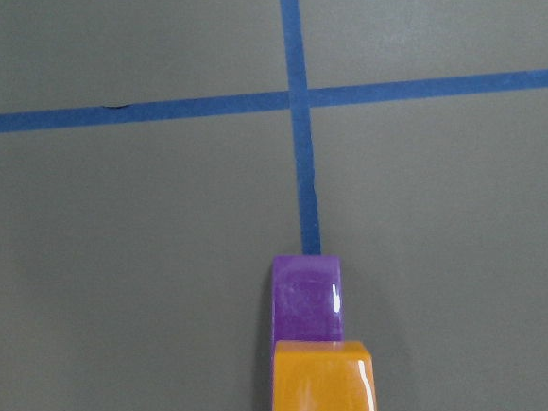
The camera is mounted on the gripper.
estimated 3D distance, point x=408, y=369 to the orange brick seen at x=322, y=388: 8 cm
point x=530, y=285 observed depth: 22 cm
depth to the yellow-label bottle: Not in view
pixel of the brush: No brush in this image
